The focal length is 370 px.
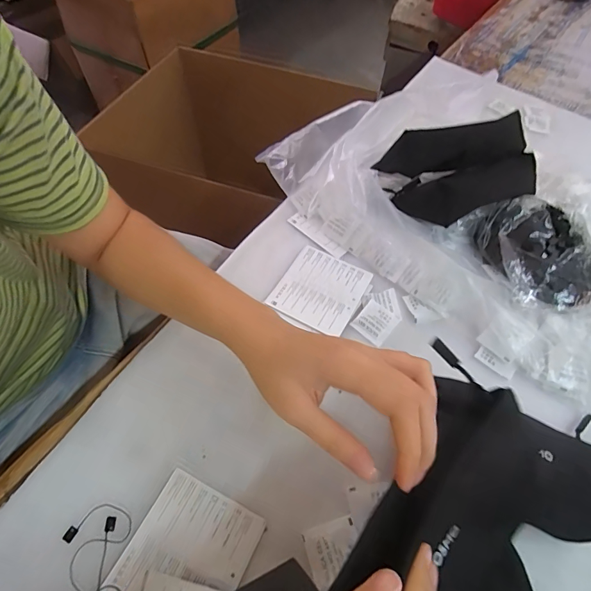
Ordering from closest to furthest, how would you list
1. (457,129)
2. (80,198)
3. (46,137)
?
(46,137) → (80,198) → (457,129)

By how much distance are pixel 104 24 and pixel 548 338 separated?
170.4 cm

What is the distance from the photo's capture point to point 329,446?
0.726 feet

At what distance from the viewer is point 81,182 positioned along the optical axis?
281 mm

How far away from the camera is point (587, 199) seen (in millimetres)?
480

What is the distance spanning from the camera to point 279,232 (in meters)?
0.48

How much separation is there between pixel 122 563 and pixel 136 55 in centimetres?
162.8

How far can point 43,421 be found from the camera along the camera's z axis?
1.332ft

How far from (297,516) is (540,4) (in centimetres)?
127.1

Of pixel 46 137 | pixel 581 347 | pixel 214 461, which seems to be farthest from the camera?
pixel 581 347

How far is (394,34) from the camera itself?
5.290 feet

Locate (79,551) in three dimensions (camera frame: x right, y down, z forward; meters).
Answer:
(-0.168, 0.199, 0.290)

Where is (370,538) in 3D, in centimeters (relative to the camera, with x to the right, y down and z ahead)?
(4.5, 14.4, 22.1)

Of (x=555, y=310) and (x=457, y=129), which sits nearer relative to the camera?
(x=555, y=310)

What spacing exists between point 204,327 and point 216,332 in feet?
0.06

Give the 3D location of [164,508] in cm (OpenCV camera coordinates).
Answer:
(-10.8, 17.6, 30.7)

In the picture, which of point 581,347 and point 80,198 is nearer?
point 80,198

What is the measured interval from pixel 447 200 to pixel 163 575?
0.44 metres

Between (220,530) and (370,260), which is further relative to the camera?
(370,260)

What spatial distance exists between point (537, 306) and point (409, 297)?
130mm

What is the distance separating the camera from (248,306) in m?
0.29

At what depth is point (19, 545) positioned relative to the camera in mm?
290

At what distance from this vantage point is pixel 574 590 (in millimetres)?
286
